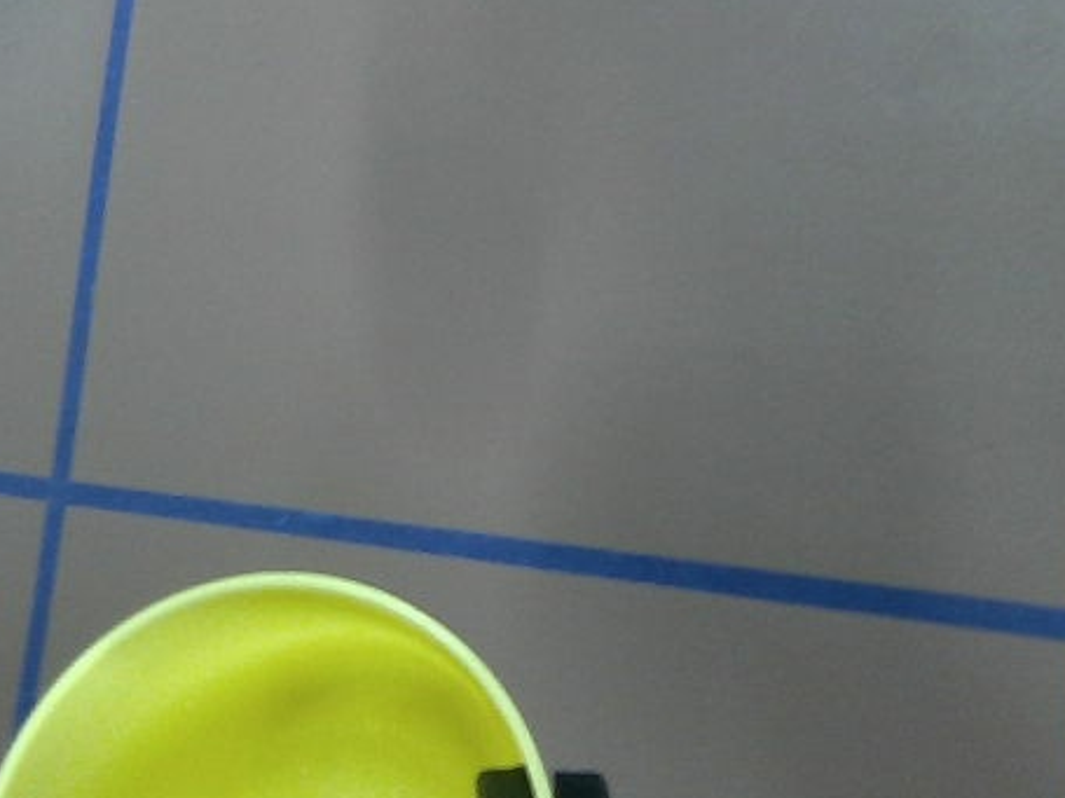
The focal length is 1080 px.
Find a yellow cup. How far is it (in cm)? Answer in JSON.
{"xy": [265, 691], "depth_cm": 20.2}
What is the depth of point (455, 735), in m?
0.20
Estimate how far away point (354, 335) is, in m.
0.43
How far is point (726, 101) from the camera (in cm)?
39.9
